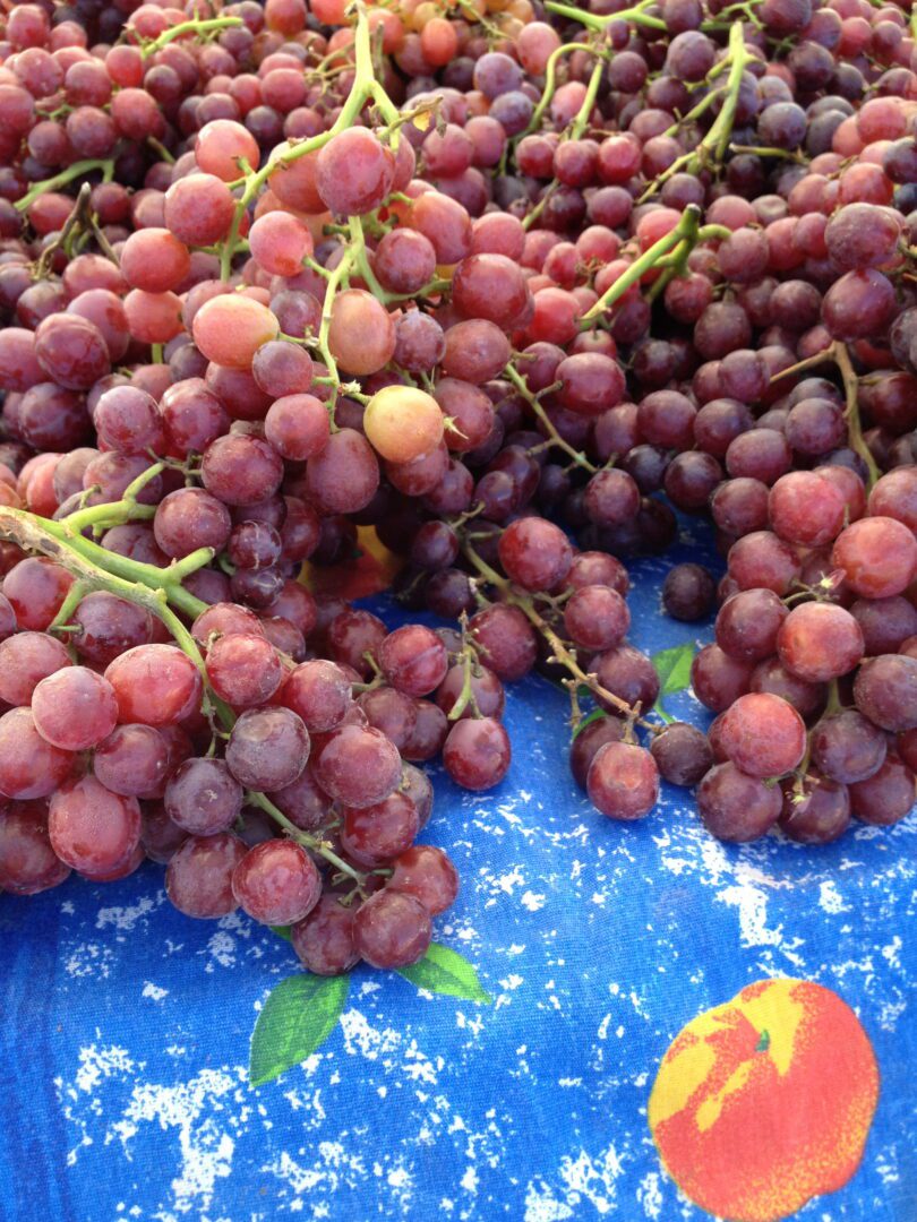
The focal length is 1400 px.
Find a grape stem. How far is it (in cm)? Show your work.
Pixel: (555, 639)
Opposite edges: (462, 544), (651, 732)
Apparent span = sqrt((651 - 462)^2 + (732 - 544)^2) = 267 px
Actual span ≈ 6.9 cm
Depth = focal length * actual span / apparent span = 1400 * 6.9 / 267 = 36.2 cm
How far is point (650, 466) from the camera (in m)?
0.393
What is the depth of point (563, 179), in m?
0.442
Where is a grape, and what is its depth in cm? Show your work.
Pixel: (93, 826)
Opposite edges: (60, 788), (125, 863)
Apparent span = sqrt((125 - 60)^2 + (863 - 788)^2) = 99 px
Actual span ≈ 2.0 cm
Depth = focal length * actual span / apparent span = 1400 * 2.0 / 99 = 28.3 cm
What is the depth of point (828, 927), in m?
0.312
